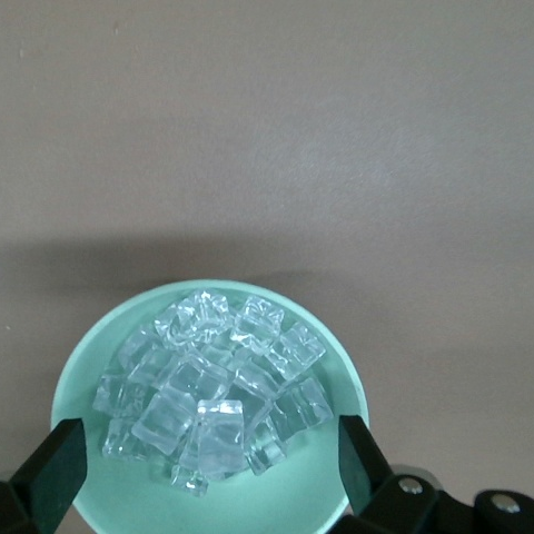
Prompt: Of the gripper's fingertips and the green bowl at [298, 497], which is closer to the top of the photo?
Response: the gripper's fingertips

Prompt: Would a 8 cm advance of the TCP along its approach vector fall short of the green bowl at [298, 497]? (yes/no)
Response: no

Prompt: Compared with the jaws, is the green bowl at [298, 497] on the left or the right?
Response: right

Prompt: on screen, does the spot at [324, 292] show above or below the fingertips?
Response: above

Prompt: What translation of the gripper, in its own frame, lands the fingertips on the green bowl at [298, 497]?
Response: 3.9 cm right; 5.3 cm down; 3.3 cm forward

